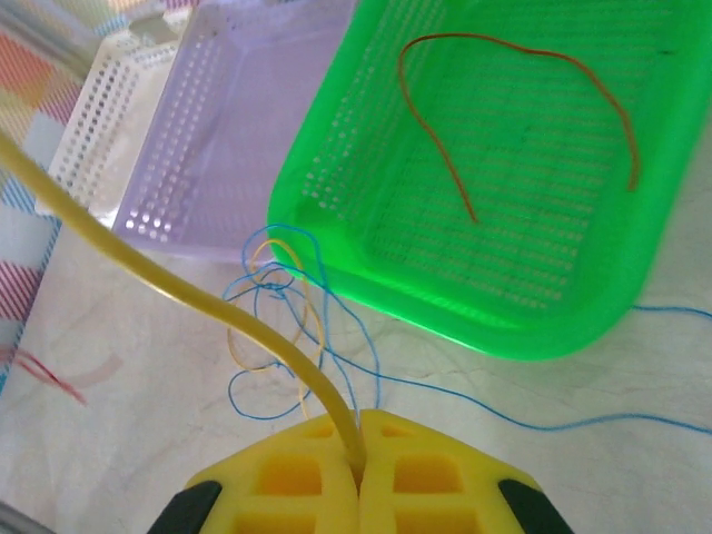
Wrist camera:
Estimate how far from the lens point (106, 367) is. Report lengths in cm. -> 54.9 cm
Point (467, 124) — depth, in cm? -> 39.6 cm
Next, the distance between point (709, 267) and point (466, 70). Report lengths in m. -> 0.261 m
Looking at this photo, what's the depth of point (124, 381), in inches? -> 20.6 in
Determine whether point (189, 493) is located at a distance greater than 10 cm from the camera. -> nope
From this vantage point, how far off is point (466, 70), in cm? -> 41.5 cm
